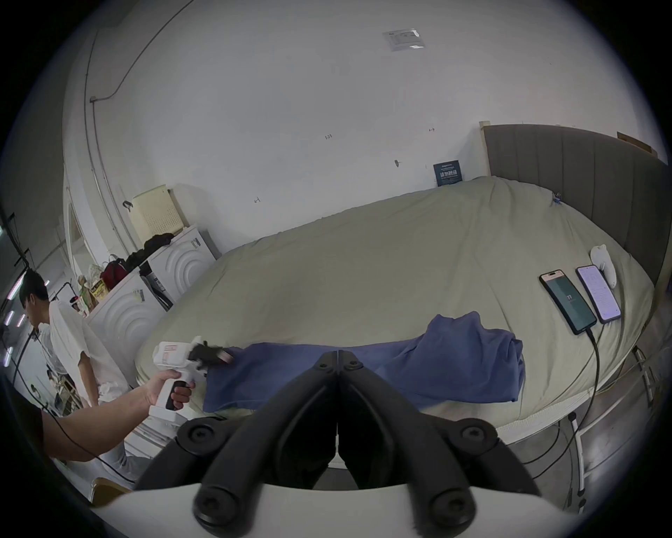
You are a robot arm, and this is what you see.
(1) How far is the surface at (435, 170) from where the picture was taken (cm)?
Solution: 103.2 centimetres
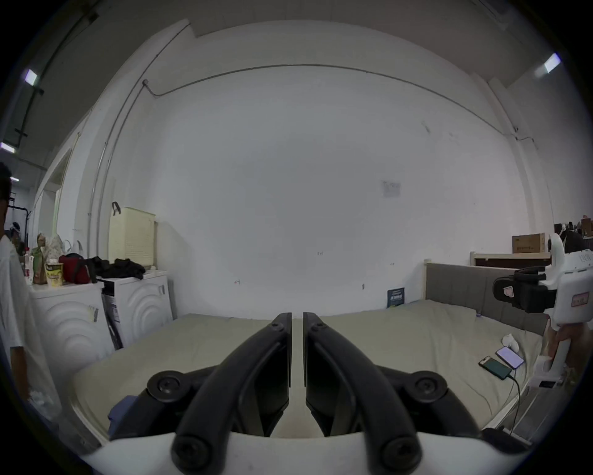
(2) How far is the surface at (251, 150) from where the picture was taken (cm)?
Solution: 137.2 centimetres
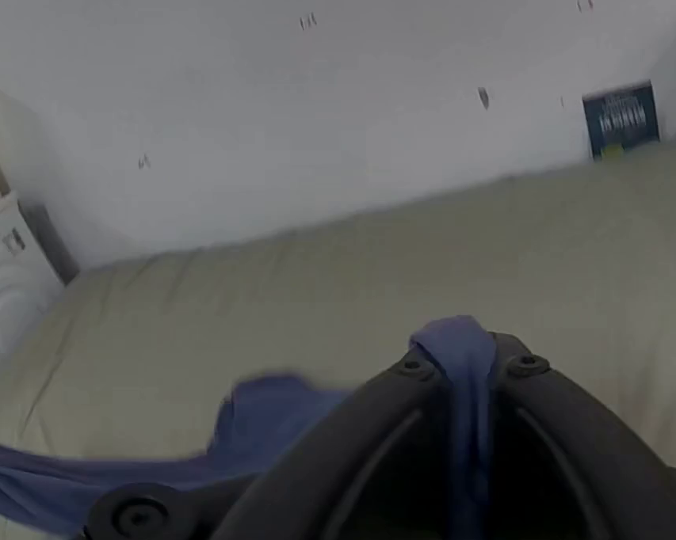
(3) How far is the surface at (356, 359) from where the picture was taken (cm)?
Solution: 65.8 centimetres
